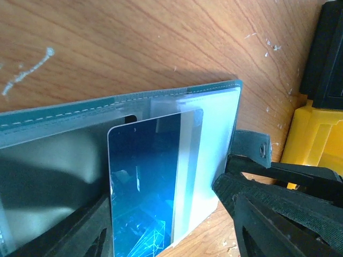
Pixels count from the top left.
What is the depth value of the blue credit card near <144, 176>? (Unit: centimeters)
Close to 9.5 centimeters.

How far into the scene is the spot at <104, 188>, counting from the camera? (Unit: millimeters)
The spot at <104, 188> sits about 90 millimeters away.

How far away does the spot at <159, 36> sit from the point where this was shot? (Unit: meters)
Depth: 0.095 meters.

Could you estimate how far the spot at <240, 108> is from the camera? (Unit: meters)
That's 0.171 meters.

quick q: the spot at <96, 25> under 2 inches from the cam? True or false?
False

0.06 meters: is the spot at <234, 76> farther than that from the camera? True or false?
True

